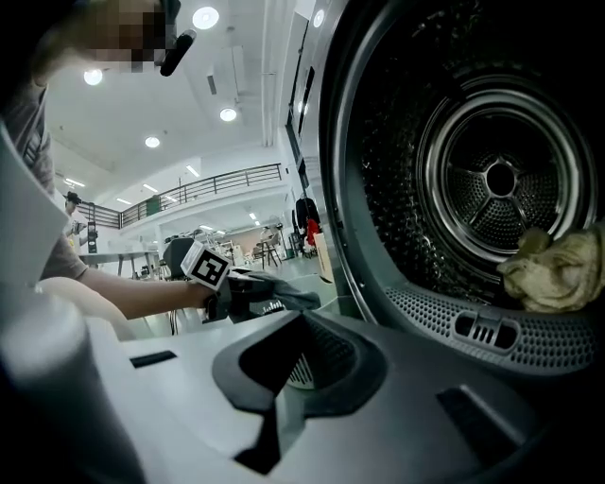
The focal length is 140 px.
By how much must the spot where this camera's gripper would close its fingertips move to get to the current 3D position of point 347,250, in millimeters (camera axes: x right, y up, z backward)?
(90, 35, -151)

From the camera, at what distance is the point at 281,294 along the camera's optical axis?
31.9cm

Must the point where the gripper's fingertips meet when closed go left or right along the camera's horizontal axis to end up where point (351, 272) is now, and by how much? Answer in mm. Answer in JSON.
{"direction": "right", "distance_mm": 99}

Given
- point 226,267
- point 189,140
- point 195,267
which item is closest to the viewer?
point 195,267

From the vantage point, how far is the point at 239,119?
3867 mm

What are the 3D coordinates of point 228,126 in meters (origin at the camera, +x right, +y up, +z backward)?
(-2.655, 4.092, -3.995)

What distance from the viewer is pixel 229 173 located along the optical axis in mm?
4697

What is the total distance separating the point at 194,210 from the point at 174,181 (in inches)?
77.61

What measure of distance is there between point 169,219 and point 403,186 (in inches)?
253.96

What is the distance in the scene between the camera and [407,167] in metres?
0.40

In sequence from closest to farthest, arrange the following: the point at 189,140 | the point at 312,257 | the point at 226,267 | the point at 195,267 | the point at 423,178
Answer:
the point at 195,267
the point at 226,267
the point at 423,178
the point at 312,257
the point at 189,140

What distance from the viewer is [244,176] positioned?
15.958ft

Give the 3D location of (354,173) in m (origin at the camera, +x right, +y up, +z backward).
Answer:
(0.089, 0.115, -0.227)

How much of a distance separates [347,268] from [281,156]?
5.45 metres

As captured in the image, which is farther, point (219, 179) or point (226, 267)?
point (219, 179)

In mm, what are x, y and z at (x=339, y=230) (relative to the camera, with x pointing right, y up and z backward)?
(72, 19, -268)

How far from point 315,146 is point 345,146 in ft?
0.24

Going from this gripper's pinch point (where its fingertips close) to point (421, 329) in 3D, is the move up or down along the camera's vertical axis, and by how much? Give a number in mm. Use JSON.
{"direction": "down", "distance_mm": 60}

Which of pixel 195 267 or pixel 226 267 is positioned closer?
pixel 195 267

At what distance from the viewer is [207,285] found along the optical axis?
225 mm

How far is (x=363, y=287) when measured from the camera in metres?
0.23

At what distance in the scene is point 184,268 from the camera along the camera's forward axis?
217 millimetres

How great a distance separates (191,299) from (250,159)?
236.54 inches

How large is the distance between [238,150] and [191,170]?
2.08 metres

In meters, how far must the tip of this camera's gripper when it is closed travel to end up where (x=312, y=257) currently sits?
3.01

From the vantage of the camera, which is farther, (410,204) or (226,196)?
(226,196)

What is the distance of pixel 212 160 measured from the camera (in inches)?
184.76
